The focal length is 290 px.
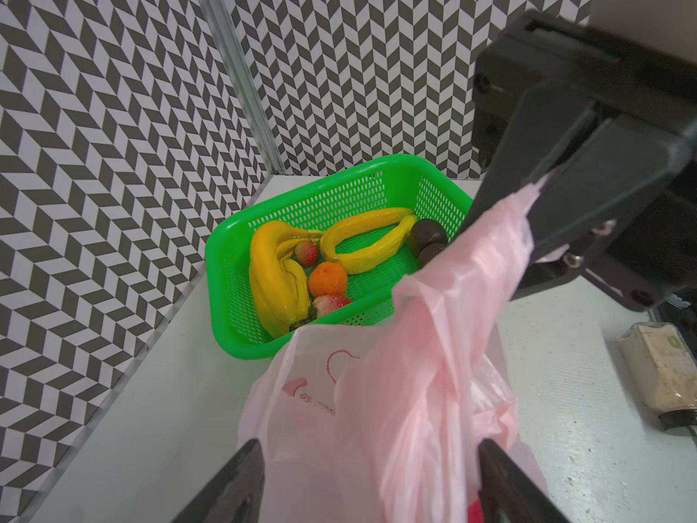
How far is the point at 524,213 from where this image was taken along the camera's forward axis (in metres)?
0.083

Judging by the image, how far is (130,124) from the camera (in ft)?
1.562

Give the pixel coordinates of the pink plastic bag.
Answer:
(412, 385)

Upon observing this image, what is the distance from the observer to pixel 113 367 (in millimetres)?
459

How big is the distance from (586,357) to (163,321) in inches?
25.53

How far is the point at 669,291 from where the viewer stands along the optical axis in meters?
0.100

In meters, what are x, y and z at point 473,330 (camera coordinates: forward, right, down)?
(0.079, 0.035, 0.018)

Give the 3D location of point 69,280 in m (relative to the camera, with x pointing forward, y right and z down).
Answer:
(0.411, -0.368, 0.026)

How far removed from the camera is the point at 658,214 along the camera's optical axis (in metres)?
0.094

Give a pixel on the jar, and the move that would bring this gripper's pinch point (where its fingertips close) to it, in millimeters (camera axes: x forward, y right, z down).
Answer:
(666, 376), offset (188, 328, 52)

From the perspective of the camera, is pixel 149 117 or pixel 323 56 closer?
pixel 149 117

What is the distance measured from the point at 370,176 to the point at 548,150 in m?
0.447

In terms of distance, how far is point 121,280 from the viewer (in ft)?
1.543

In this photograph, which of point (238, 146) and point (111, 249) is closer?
point (111, 249)

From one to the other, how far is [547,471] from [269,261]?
1.263ft

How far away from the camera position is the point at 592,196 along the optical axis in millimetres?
80

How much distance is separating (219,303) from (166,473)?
0.200 meters

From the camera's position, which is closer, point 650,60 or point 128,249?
point 650,60

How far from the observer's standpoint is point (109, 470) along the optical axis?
14.41 inches
